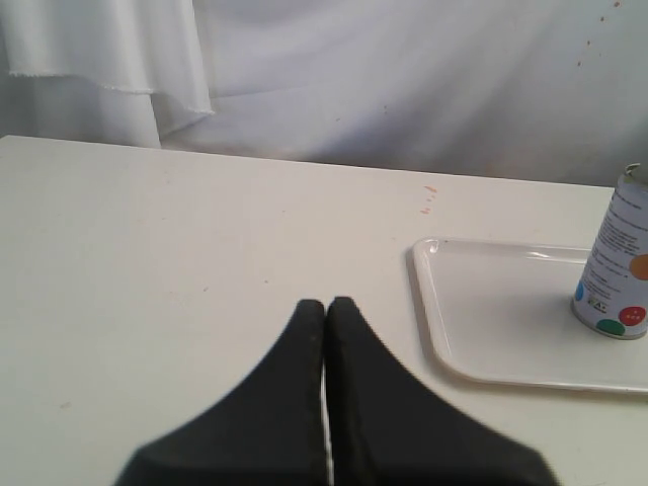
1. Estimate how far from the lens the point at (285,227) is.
Approximately 0.54m.
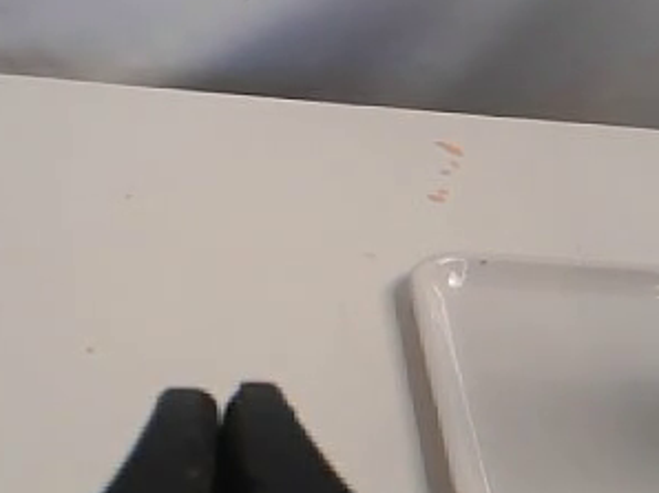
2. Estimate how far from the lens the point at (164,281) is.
Approximately 0.50m.
